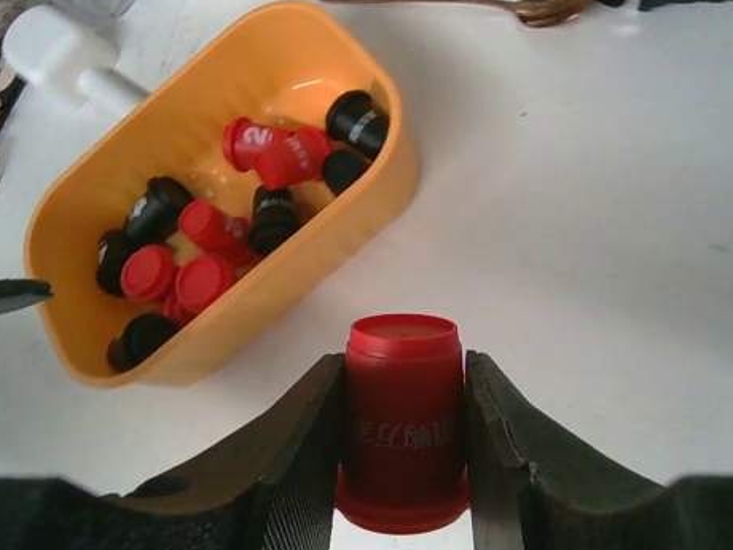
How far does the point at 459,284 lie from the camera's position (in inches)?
13.83

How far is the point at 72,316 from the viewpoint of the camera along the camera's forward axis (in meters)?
0.394

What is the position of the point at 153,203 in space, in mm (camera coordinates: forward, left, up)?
(421, 139, 47)

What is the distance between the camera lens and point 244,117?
0.444 m

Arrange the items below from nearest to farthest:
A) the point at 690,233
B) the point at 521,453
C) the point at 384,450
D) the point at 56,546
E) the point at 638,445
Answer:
the point at 56,546
the point at 521,453
the point at 384,450
the point at 638,445
the point at 690,233

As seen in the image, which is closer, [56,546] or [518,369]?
[56,546]

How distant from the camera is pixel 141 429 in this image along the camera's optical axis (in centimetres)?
40.3

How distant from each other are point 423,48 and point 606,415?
26.3 centimetres

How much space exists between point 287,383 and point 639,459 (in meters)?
0.198

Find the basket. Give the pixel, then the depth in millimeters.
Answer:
(309,275), 369 millimeters

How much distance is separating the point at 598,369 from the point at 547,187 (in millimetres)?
107

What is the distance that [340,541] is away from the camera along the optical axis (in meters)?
0.328

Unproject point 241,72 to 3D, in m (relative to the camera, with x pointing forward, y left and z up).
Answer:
(0.421, 0.082, 0.133)

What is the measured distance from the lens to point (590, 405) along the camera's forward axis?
0.988 ft

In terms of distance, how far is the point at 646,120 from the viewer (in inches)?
13.39

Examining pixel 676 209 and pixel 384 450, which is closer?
pixel 384 450

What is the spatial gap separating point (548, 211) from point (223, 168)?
0.229 meters

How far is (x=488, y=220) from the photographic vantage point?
358 millimetres
